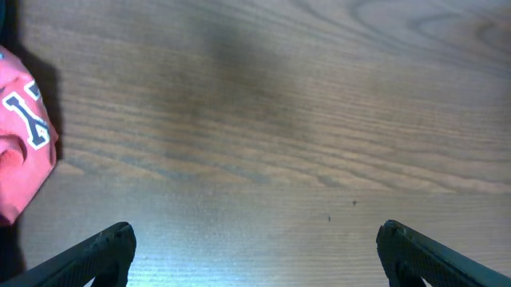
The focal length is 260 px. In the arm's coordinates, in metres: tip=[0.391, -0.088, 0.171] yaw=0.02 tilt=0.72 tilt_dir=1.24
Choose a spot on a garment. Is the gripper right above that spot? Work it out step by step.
Garment: at (29, 136)
Where the gripper would land: (206, 211)
Error right in the image ≈ -0.148 m
Error up in the image ≈ 0.061 m
Image right, in the arm's axes = (cos(yaw), sin(yaw)) = (cos(0.02), sin(0.02)) = (1.000, 0.020)
Image up, in the arm's axes = (-sin(yaw), cos(yaw)) = (-0.020, 1.000)
Move = error right · image right + error up · image up = -0.148 · (1.000, 0.020) + 0.061 · (-0.020, 1.000) = (-0.149, 0.058) m
New position = tip + move = (0.391, -0.088) + (-0.149, 0.058) = (0.242, -0.030) m
Distance to move = √((-0.149)² + 0.058²) = 0.160 m
Lined up (within 0.02 m)? 0.160 ≥ 0.02, so no
